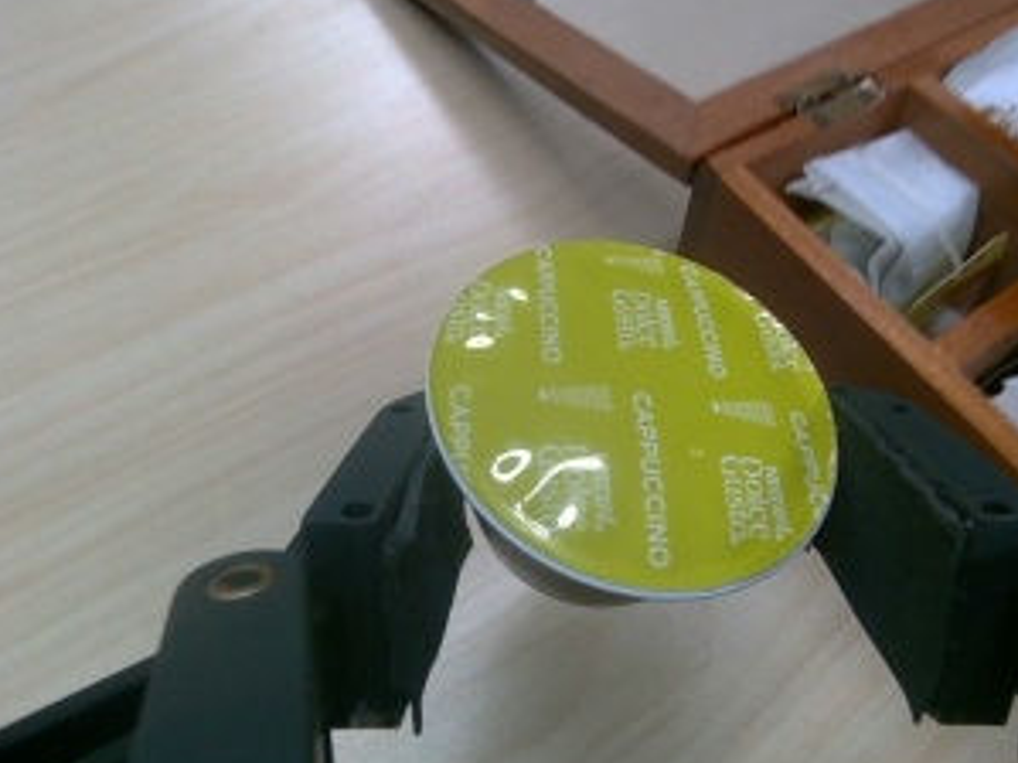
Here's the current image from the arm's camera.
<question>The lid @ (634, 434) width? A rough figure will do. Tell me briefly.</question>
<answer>2 inches wide.</answer>
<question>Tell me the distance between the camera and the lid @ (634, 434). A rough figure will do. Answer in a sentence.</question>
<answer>The camera is 3 inches from the lid @ (634, 434).</answer>
